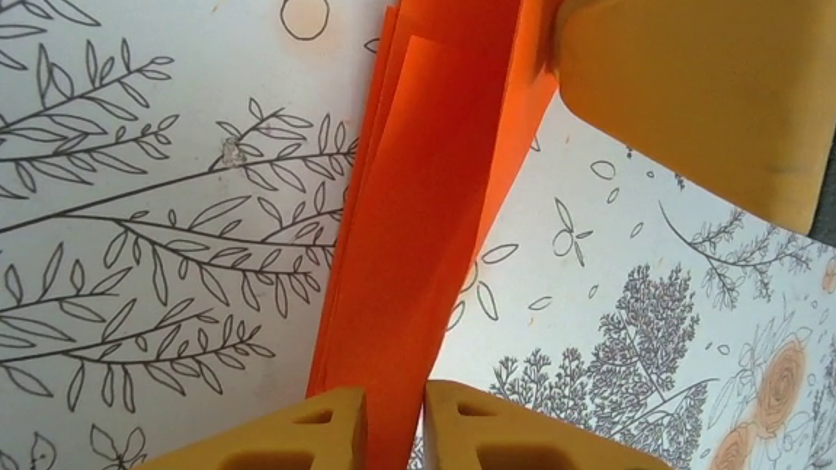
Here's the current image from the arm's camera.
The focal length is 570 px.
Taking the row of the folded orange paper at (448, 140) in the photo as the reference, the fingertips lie below it.
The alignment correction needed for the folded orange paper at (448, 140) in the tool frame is 0.01m to the right and 0.04m up.
